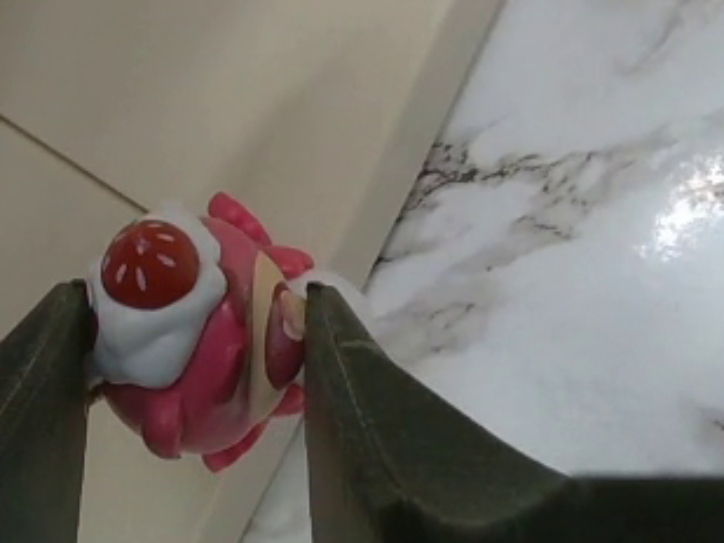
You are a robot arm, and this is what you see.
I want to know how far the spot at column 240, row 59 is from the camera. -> About 19.8cm.
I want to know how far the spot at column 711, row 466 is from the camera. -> About 18.9cm.
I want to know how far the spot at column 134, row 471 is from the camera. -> About 21.4cm.
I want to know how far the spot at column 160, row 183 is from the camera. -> About 20.8cm.
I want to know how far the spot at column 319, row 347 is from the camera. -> About 11.5cm.
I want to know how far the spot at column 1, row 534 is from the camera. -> About 8.2cm.
